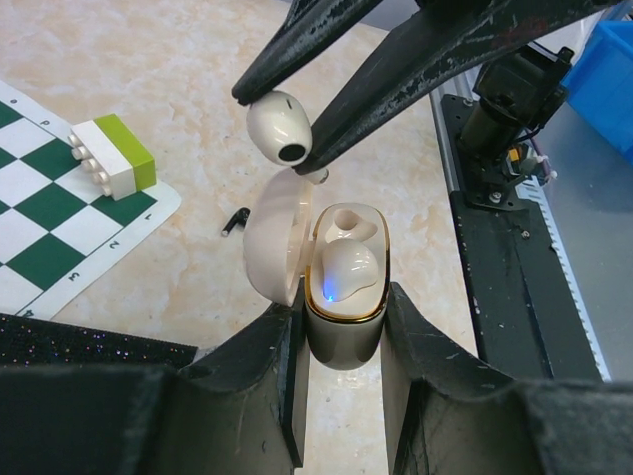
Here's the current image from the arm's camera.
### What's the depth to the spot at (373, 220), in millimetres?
132 millimetres.

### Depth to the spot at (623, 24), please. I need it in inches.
24.6 inches.

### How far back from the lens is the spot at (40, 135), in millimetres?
396 millimetres.

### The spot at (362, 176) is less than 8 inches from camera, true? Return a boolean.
False

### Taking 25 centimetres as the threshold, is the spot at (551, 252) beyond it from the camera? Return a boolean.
True

